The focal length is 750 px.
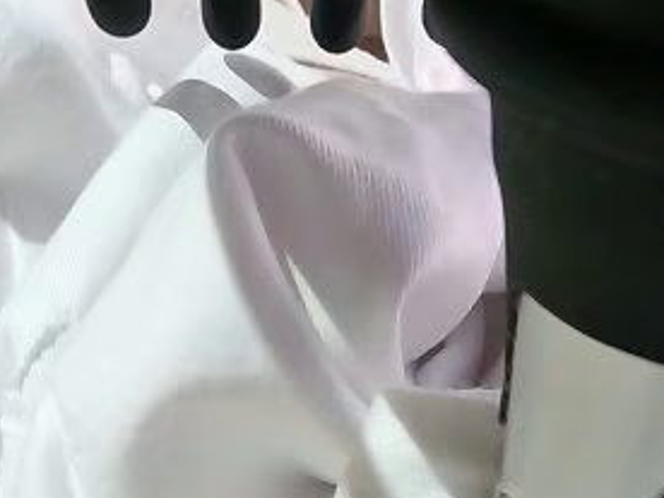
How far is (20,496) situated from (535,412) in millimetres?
90

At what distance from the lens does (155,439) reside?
9.7 cm

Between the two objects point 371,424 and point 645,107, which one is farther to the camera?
point 371,424

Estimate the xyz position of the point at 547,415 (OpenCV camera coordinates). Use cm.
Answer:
(1.9, 1.5, 7.0)

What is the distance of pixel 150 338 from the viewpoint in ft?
0.326

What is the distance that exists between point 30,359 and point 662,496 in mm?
110

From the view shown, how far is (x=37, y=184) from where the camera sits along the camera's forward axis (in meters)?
0.176

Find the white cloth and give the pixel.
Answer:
(208, 297)

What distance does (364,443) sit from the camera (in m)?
0.095

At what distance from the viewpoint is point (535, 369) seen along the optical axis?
6.9 cm

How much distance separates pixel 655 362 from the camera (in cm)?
6.1

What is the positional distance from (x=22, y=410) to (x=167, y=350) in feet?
0.179

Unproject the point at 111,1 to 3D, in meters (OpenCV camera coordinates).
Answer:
(-0.048, -0.054, 0.155)

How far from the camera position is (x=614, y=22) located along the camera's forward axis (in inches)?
1.98

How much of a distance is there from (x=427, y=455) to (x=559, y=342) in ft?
0.108

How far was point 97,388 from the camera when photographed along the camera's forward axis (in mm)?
103

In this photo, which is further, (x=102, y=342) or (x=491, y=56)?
(x=102, y=342)

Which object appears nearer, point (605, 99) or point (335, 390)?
point (605, 99)
